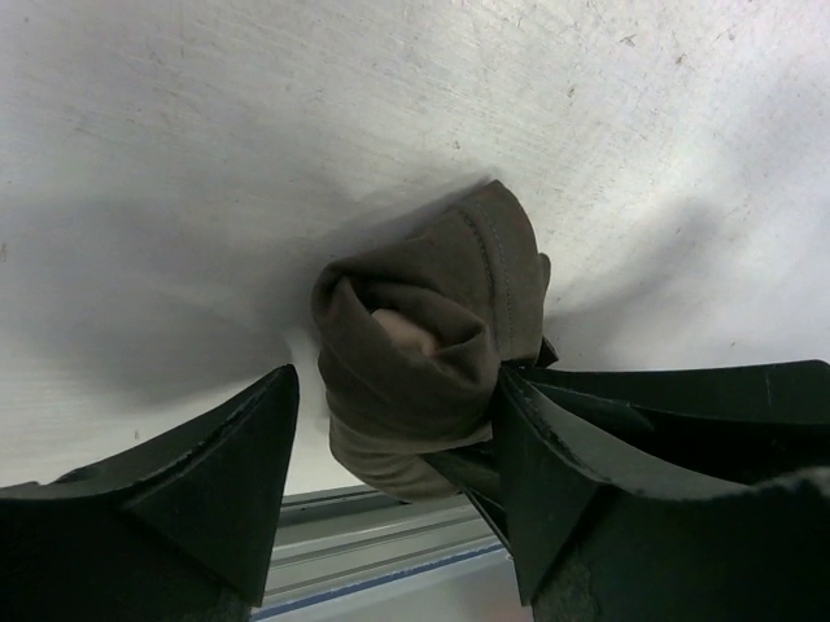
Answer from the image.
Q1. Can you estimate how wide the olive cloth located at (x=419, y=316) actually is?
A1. 7.2 cm

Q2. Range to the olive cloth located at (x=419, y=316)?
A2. 13.2 cm

